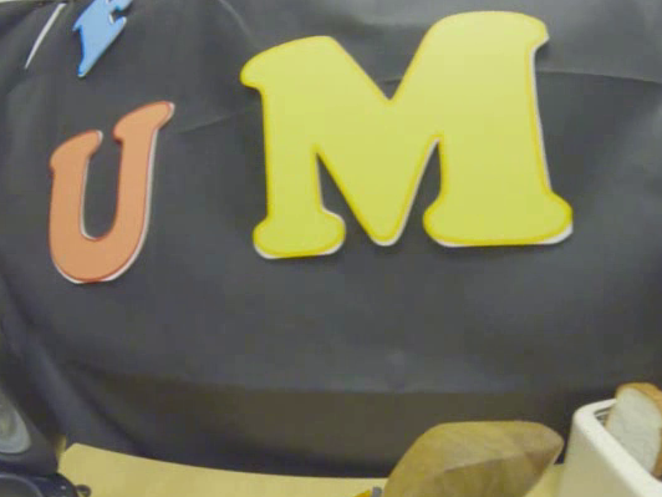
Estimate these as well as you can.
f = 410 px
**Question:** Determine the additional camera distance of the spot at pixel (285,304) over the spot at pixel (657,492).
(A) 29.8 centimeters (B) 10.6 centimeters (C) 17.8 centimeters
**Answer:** A

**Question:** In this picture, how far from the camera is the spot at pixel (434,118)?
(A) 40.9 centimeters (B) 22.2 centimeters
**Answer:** A

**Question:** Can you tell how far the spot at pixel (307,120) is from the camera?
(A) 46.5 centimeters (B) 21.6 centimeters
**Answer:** A

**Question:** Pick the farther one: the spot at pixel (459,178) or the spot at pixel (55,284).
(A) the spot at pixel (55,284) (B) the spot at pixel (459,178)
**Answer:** A

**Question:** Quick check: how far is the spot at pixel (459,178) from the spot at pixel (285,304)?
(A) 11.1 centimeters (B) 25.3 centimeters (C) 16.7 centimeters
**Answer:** B

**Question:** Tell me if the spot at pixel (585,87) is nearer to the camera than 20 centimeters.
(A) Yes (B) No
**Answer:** B

